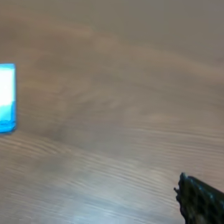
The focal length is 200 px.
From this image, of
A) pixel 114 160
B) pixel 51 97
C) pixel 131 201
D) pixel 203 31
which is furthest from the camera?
pixel 203 31

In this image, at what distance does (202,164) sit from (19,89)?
0.36 meters

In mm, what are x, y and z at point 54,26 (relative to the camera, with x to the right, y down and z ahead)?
(-149, -224, 514)

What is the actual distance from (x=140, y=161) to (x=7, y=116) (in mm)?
239

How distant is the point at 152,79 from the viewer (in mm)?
485

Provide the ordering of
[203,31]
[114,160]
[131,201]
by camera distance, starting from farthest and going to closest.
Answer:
[203,31] → [114,160] → [131,201]

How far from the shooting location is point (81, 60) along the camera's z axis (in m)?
0.46

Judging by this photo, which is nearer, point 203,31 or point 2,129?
point 2,129

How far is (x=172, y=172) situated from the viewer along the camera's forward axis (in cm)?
35.6

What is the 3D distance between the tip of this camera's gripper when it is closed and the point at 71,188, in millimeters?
219

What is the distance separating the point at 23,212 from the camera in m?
0.26

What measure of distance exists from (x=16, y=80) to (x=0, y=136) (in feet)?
0.41

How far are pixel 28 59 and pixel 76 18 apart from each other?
0.22 metres

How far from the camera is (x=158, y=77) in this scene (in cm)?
49.5

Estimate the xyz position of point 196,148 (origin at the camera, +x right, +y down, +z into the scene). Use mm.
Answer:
(156, 68, 400)

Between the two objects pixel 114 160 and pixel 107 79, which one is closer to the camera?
pixel 114 160

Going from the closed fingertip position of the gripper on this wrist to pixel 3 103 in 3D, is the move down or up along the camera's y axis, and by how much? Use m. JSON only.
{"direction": "up", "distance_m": 0.049}

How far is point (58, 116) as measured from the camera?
14.10 inches

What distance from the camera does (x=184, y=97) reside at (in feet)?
1.56

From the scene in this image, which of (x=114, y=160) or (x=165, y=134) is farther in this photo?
(x=165, y=134)

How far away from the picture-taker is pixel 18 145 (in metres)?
0.31

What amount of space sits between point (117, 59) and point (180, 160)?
0.27 m

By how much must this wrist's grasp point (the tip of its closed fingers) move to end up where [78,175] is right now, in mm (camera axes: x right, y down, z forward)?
(-38, 64, 213)

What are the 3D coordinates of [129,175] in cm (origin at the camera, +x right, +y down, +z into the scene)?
(2.6, 10.2, 33.0)

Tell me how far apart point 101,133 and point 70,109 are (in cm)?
7.4

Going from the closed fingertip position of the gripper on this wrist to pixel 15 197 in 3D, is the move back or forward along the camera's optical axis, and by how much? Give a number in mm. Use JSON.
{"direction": "forward", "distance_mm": 171}

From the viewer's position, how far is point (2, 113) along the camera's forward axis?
323mm
